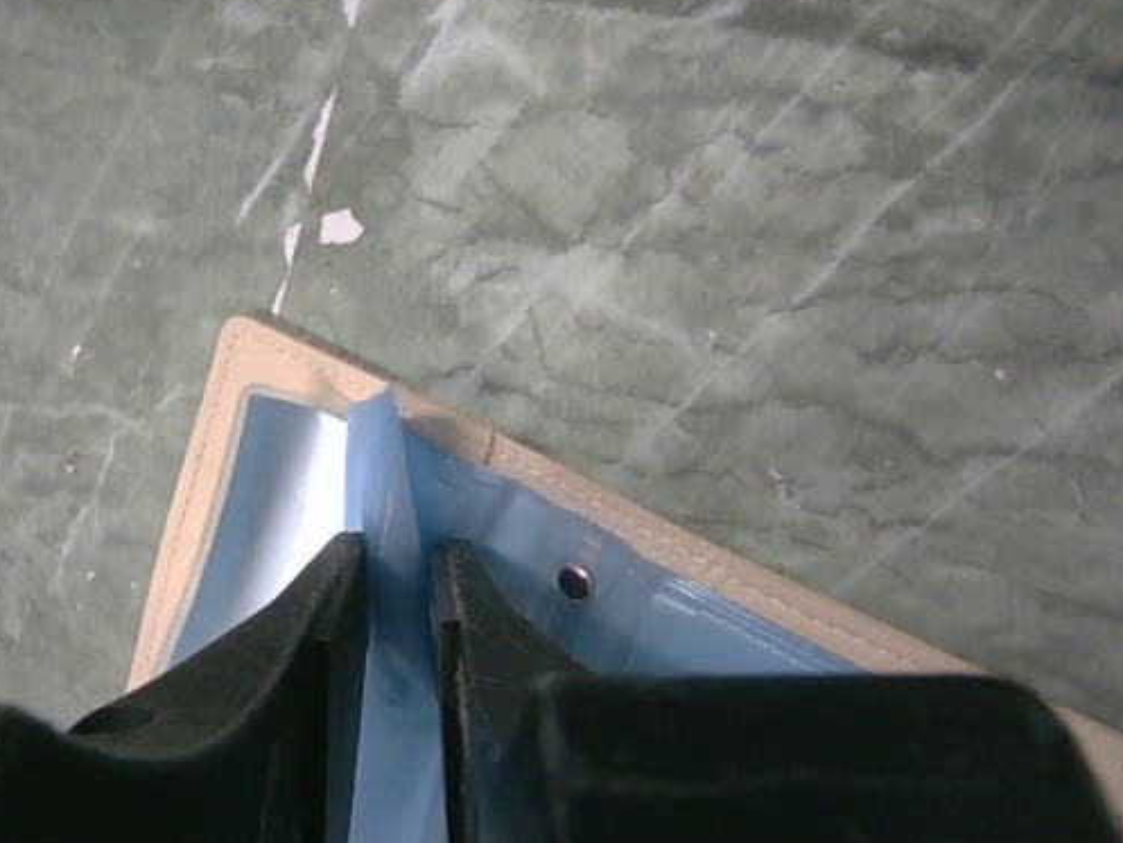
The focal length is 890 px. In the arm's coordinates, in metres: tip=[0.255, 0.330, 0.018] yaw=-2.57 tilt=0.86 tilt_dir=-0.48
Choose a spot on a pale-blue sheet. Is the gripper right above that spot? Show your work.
Pale-blue sheet: pixel (380, 480)
Where the gripper would land: (423, 546)
Gap right in the picture ≈ -0.010 m
Gap up in the picture ≈ 0.010 m
Picture right, in the arm's axes = (cos(yaw), sin(yaw)) = (cos(-2.57), sin(-2.57)) = (-0.841, -0.541)
Picture up, in the arm's axes = (-sin(yaw), cos(yaw)) = (0.541, -0.841)
Move = gap right × picture right + gap up × picture up = -0.010 × (-0.841, -0.541) + 0.010 × (0.541, -0.841) = (0.014, -0.003) m
Target = tip + move = (0.255, 0.330) + (0.014, -0.003) = (0.269, 0.327) m
Length of the move = √(0.014² + (-0.003)²) = 0.014 m
Lined up (within 0.02 m)? 0.014 < 0.02, so yes
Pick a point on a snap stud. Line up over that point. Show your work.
Snap stud: pixel (572, 581)
Where the gripper would land: (423, 546)
Gap right in the picture ≈ 0.024 m
Gap up in the picture ≈ -0.005 m
Picture right, in the arm's axes = (cos(yaw), sin(yaw)) = (cos(-2.57), sin(-2.57)) = (-0.841, -0.541)
Picture up, in the arm's axes = (-sin(yaw), cos(yaw)) = (0.541, -0.841)
Move = gap right × picture right + gap up × picture up = 0.024 × (-0.841, -0.541) + (-0.005) × (0.541, -0.841) = (-0.023, -0.009) m
Target = tip + move = (0.255, 0.330) + (-0.023, -0.009) = (0.232, 0.321) m
Length of the move = √((-0.023)² + (-0.009)²) = 0.025 m
Lined up before the move (within 0.02 m)? 0.025 ≥ 0.02, so no
